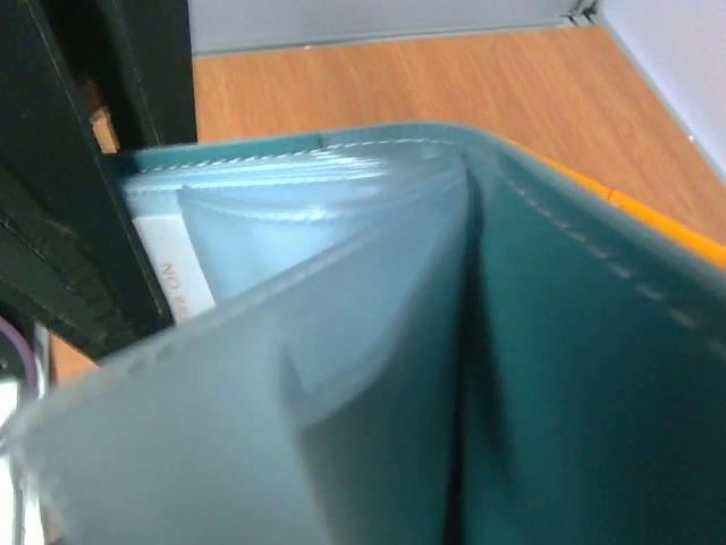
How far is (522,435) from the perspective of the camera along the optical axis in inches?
2.79

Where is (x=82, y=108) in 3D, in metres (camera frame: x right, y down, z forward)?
(-0.044, -0.025, 0.070)

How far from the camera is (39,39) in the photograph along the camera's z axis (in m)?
0.063

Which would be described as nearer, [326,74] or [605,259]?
[605,259]

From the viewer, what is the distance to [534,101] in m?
0.533

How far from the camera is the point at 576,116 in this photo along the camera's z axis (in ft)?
1.742

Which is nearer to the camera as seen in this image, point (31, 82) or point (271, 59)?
point (31, 82)

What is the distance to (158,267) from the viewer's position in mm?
83

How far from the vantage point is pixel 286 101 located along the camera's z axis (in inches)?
19.09

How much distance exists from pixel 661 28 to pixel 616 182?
10.25 inches

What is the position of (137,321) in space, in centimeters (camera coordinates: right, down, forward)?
(-4.2, 1.0, 8.4)

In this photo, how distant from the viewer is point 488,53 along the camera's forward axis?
56.3 cm

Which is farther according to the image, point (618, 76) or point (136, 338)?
point (618, 76)

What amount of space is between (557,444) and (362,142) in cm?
5.4

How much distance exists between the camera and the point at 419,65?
1.761ft

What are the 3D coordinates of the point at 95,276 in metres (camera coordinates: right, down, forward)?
(-0.046, 0.001, 0.077)

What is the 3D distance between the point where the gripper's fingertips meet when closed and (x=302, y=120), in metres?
0.430

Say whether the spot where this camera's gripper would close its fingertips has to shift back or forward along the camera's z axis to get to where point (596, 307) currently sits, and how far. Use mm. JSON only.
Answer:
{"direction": "back", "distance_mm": 38}

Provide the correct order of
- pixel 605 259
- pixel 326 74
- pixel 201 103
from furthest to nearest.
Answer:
pixel 326 74
pixel 201 103
pixel 605 259

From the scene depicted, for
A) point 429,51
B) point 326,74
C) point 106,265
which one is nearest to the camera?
point 106,265

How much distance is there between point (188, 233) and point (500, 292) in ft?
0.180

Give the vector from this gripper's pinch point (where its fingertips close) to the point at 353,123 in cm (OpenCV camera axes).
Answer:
(-0.8, -19.2, 38.7)

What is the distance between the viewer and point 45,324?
88mm

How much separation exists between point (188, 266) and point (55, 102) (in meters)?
0.032

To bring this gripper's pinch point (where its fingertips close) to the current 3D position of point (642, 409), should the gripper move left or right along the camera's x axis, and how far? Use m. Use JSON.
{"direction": "right", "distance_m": 0.032}

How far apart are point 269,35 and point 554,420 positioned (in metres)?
0.613
